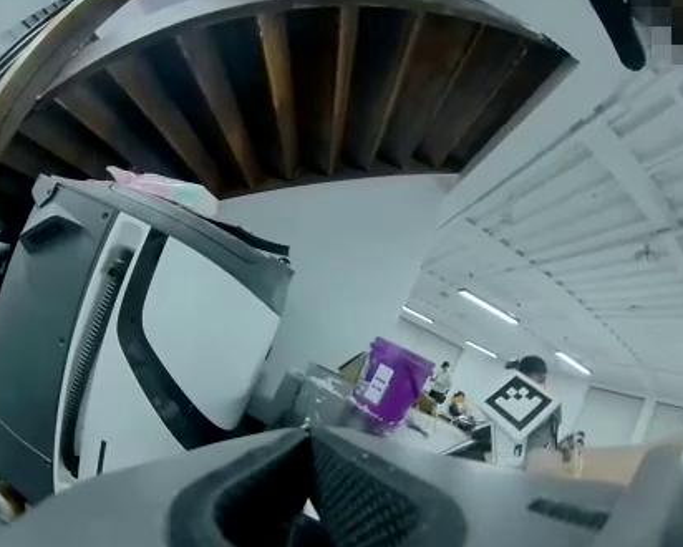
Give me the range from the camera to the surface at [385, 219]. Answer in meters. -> The surface at [385, 219] sits about 1.831 m away.
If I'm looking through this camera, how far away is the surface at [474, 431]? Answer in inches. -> That's 8.1 in.
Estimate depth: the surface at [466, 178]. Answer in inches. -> Estimated at 70.1 in.
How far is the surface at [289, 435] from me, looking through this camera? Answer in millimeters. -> Somewhere near 91 mm.
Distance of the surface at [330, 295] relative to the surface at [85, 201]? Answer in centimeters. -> Estimated: 145.5 cm.
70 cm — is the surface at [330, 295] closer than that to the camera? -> No
